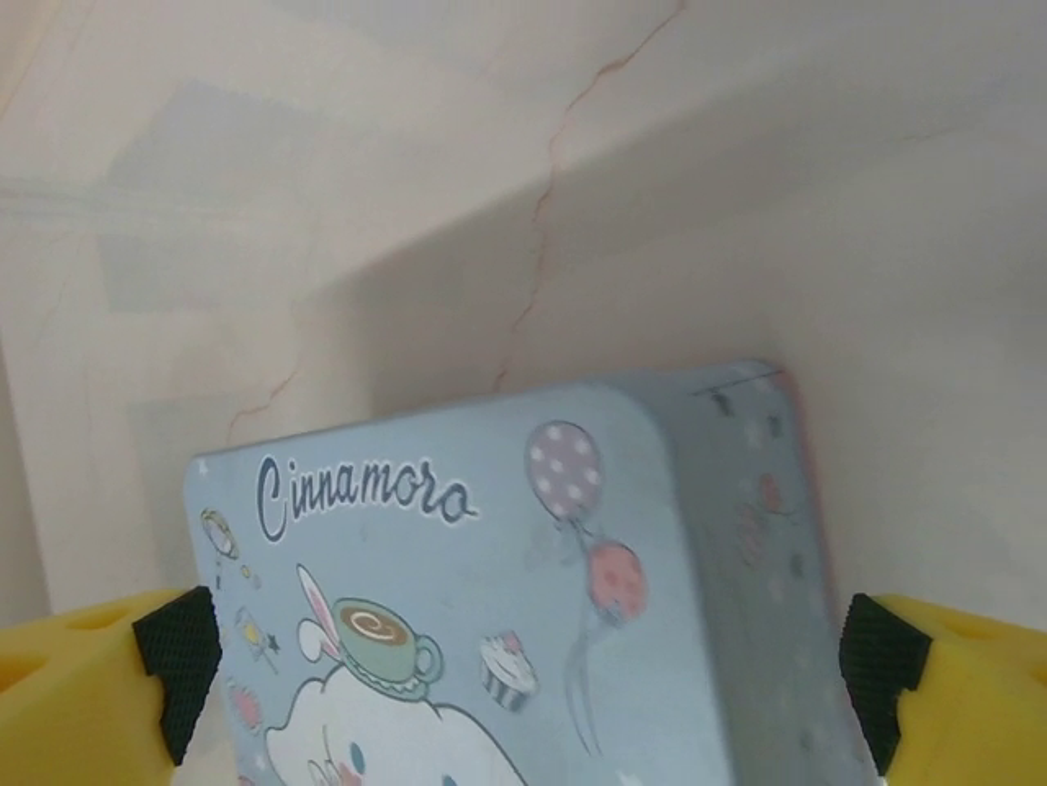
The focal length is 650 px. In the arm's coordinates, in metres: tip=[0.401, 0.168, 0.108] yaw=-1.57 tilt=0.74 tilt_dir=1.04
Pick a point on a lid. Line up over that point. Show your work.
Lid: at (491, 608)
Spot straight below the gripper: (594, 584)
Offset right in the image ~ -0.023 m
Offset up in the image ~ -0.011 m
Image right, in the arm's axes = (cos(yaw), sin(yaw)) = (cos(-1.57), sin(-1.57)) = (0.001, -1.000)
Image up, in the arm's axes = (-sin(yaw), cos(yaw)) = (1.000, 0.001)
Move = offset right * image right + offset up * image up = -0.023 * (0.001, -1.000) + (-0.011) * (1.000, 0.001) = (-0.011, 0.023) m
Goal = tip + move = (0.401, 0.168) + (-0.011, 0.023) = (0.390, 0.191) m
Distance to move = sqrt((-0.011)**2 + 0.023**2) = 0.025 m
Lined up already (within 0.02 m)? 0.025 >= 0.02, so no
